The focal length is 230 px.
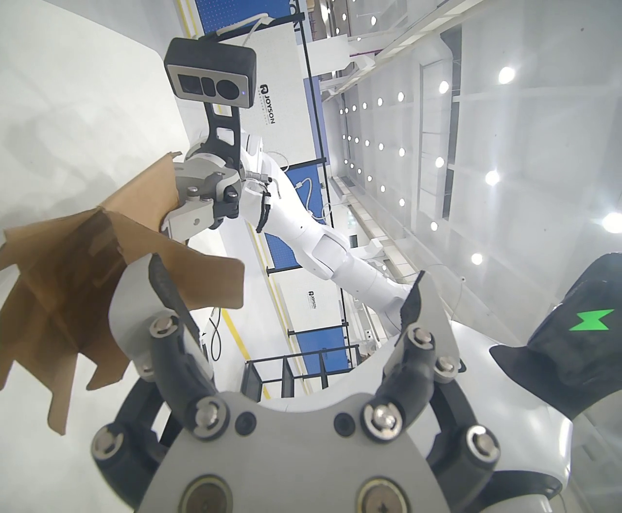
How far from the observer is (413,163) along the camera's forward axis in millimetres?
5074

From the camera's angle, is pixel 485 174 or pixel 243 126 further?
pixel 485 174

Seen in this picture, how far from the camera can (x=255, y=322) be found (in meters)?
2.63

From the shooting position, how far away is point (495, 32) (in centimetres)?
286.2

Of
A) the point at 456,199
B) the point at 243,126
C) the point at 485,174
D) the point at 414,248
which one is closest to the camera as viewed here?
the point at 243,126

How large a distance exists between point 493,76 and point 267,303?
4.67m

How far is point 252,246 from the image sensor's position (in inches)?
122.49

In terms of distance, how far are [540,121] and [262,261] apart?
13.569 ft

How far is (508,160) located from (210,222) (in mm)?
4705

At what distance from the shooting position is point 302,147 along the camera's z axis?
2659 millimetres

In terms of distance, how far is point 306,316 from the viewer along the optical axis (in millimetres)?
3783

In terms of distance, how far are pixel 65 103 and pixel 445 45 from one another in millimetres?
5609

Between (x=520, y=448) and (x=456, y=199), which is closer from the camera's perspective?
(x=520, y=448)

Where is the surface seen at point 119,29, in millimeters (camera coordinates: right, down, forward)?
(-1016, -1327, 1178)

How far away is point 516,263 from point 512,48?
120.26 inches

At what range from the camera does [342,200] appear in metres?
6.75

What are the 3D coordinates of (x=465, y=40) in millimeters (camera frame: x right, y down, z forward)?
(2663, -3484, 3317)

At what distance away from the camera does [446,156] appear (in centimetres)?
433.4

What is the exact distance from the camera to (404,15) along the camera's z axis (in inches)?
150.53

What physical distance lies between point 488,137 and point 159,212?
4932 millimetres

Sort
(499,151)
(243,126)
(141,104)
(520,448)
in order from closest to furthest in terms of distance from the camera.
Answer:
(520,448)
(141,104)
(243,126)
(499,151)

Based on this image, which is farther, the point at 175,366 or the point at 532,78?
the point at 532,78

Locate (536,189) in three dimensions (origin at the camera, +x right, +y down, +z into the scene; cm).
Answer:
(332.4, -98.5, 299.1)
